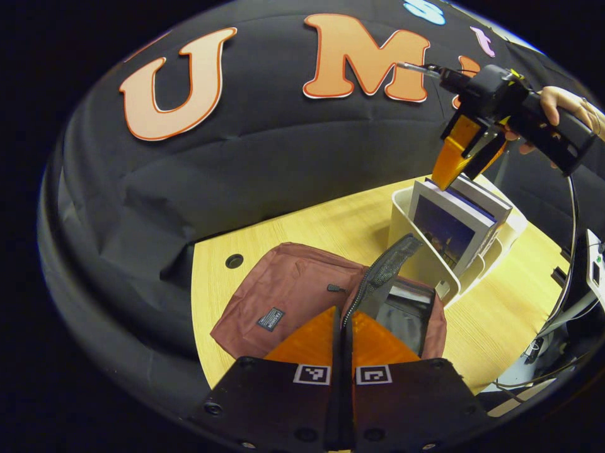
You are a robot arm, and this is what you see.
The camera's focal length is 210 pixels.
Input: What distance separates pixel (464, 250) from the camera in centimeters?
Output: Estimated at 24.2 centimetres.
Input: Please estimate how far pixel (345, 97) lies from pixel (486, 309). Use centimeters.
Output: They're about 65.9 centimetres apart.
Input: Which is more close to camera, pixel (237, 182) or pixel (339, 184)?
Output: Looks like pixel (237, 182).
